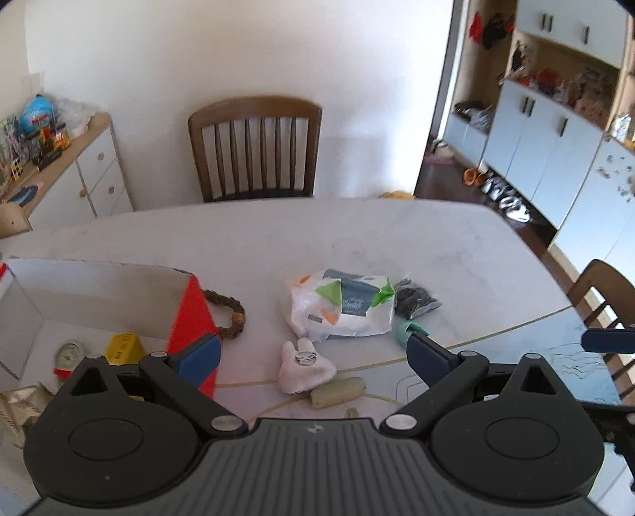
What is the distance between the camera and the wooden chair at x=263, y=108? About 889 millimeters.
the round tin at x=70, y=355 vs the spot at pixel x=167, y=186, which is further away The spot at pixel x=167, y=186.
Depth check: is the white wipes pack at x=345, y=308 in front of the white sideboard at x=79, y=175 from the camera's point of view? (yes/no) Yes.
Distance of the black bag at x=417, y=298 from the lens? About 327 millimeters.
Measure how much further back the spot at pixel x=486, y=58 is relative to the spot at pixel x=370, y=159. About 808 millimeters.
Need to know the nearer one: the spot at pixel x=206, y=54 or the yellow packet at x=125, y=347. The yellow packet at x=125, y=347.
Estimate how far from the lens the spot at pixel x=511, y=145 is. About 1828 millimeters.
